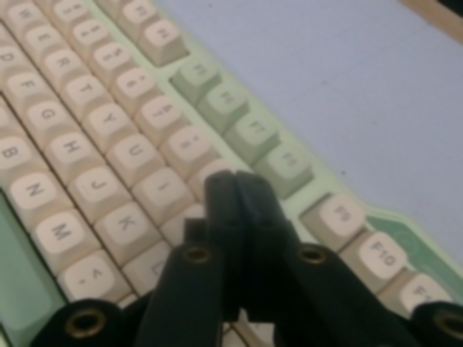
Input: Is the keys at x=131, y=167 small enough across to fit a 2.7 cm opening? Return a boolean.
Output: True
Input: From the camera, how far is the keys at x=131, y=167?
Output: It's about 12.9 cm away.
